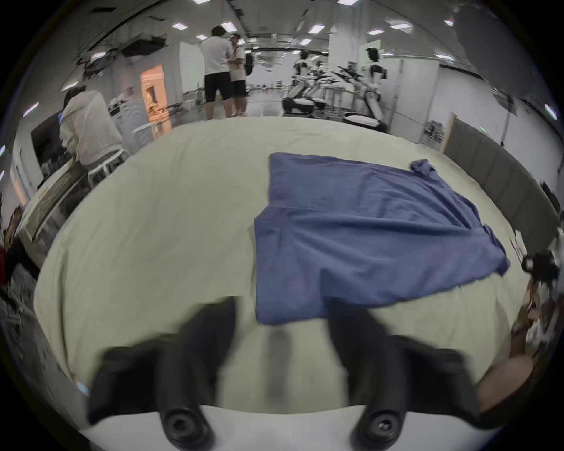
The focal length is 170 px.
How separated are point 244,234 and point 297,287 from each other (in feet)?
0.326

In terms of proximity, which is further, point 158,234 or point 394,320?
point 158,234

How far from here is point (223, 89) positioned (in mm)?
1866

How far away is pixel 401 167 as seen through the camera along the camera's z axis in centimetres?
43.6

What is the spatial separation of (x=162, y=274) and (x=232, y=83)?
9.610 feet

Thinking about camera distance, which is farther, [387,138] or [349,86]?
[349,86]

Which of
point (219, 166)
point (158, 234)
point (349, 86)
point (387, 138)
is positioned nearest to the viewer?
point (158, 234)

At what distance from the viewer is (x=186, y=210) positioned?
9.76 inches

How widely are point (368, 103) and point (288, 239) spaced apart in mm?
2899

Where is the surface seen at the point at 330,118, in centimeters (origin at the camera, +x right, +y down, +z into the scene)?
(110.2, -245.1, 317.2)

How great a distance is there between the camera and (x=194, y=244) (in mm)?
202

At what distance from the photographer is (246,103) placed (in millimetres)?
2502

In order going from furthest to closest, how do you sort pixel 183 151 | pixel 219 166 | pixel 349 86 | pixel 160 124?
1. pixel 160 124
2. pixel 349 86
3. pixel 183 151
4. pixel 219 166

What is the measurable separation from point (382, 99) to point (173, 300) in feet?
14.454

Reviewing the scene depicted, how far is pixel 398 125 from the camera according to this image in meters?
2.361

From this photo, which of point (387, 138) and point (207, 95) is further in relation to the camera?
point (207, 95)

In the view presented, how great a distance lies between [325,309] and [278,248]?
9.0 cm

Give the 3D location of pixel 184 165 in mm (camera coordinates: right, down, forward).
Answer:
(-256, -160, 369)

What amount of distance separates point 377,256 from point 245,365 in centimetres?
19.7

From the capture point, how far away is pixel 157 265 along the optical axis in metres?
0.174

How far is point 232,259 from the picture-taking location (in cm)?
19.0

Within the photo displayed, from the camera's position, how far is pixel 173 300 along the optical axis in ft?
0.479

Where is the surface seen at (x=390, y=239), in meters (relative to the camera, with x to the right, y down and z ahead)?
(0.161, 0.019, 0.216)
